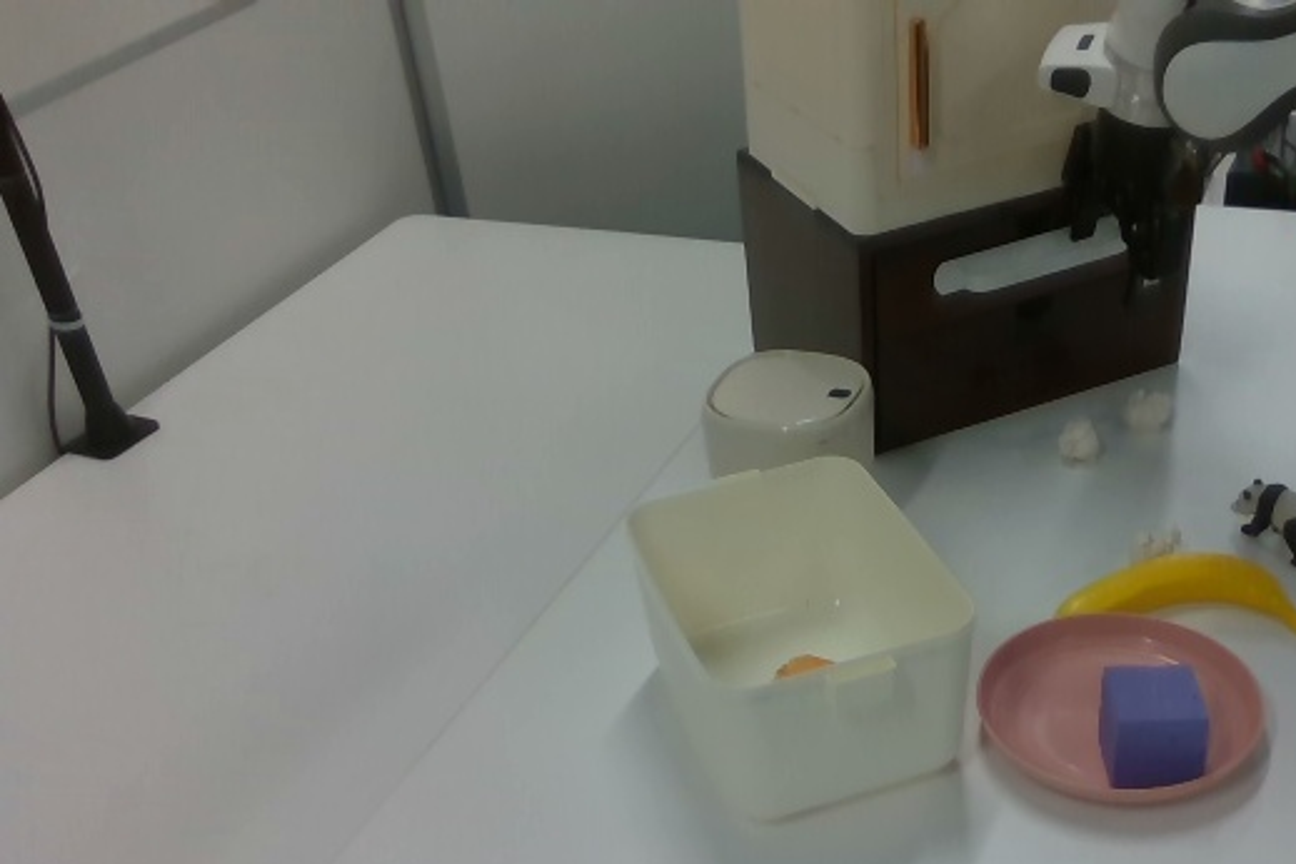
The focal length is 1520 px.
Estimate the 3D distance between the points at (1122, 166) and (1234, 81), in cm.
20.8
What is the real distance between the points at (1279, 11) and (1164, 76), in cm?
8.6
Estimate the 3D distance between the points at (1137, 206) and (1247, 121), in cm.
22.2
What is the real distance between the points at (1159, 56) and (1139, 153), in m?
0.152
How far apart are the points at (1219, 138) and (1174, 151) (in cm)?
16.8
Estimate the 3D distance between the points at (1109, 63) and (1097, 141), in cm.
7.6
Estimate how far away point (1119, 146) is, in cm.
119.5
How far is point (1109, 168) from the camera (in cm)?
121.5
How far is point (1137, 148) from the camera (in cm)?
119.0
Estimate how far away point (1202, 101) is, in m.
1.018
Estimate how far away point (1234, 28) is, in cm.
99.2
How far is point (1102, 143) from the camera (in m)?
1.209
